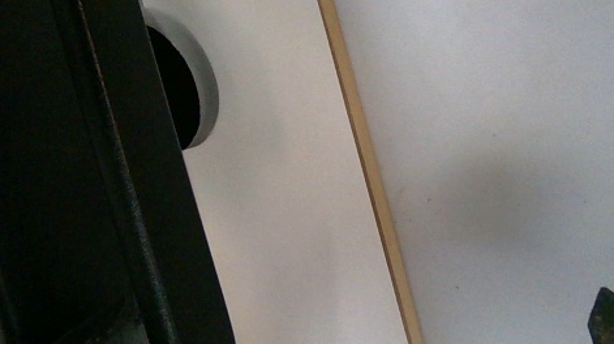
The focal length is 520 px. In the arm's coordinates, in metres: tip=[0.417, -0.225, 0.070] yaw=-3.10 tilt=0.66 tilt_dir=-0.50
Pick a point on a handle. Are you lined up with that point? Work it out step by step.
Handle: at (134, 164)
Going straight down, the gripper lands at: (527, 190)
Offset right in the picture ≈ -0.030 m
Offset up in the picture ≈ 0.025 m
Picture right, in the arm's axes = (cos(yaw), sin(yaw)) = (cos(-3.10), sin(-3.10)) = (-0.999, -0.042)
Picture up, in the arm's axes = (-sin(yaw), cos(yaw)) = (0.042, -0.999)
Move = offset right × picture right + offset up × picture up = -0.030 × (-0.999, -0.042) + 0.025 × (0.042, -0.999) = (0.031, -0.024) m
Goal = tip + move = (0.417, -0.225) + (0.031, -0.024) = (0.448, -0.249) m
Distance to move = √(0.031² + (-0.024)²) = 0.039 m
Lined up (within 0.02 m)? 0.039 ≥ 0.02, so no
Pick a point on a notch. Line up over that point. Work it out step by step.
Notch: at (197, 84)
Going straight down, the gripper lands at: (527, 190)
Offset right in the picture ≈ -0.077 m
Offset up in the picture ≈ 0.039 m
Picture right, in the arm's axes = (cos(yaw), sin(yaw)) = (cos(-3.10), sin(-3.10)) = (-0.999, -0.042)
Picture up, in the arm's axes = (-sin(yaw), cos(yaw)) = (0.042, -0.999)
Move = offset right × picture right + offset up × picture up = -0.077 × (-0.999, -0.042) + 0.039 × (0.042, -0.999) = (0.079, -0.036) m
Goal = tip + move = (0.417, -0.225) + (0.079, -0.036) = (0.496, -0.261) m
Distance to move = √(0.079² + (-0.036)²) = 0.087 m
Already lined up (within 0.02 m)? 0.087 ≥ 0.02, so no
